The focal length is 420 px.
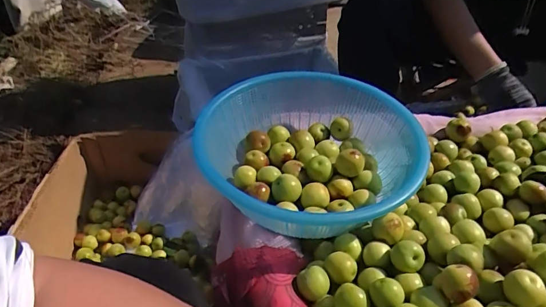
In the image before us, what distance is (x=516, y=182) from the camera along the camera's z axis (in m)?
0.546

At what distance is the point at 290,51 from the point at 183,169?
576 millimetres

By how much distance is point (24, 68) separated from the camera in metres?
1.989

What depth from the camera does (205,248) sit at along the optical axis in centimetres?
91.6

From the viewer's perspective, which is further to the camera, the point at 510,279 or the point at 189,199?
the point at 189,199

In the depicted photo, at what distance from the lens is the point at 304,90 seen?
2.121 feet

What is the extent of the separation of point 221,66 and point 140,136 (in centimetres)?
43.2

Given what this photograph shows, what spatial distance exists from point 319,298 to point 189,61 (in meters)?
1.065

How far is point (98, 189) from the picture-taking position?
1.086 meters

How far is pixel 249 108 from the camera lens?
62.8 cm

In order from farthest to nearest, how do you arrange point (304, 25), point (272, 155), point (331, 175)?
point (304, 25) > point (272, 155) > point (331, 175)

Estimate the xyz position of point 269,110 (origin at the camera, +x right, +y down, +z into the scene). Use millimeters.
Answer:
(-6, -66, 649)

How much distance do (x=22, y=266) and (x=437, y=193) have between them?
0.479m

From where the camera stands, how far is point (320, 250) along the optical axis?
506 mm

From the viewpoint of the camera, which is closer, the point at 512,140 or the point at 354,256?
the point at 354,256

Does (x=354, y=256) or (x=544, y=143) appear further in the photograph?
(x=544, y=143)

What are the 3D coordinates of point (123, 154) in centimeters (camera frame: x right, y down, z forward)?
(-37.1, 0.2, 102.9)

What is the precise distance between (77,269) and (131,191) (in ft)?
2.603

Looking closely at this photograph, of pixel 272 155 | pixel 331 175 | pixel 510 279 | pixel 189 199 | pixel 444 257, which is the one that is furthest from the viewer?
pixel 189 199

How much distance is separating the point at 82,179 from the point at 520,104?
0.999m

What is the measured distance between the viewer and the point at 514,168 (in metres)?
0.587

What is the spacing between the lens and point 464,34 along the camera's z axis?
1.005 metres

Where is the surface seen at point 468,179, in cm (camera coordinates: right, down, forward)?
(25.1, 3.4, 54.4)
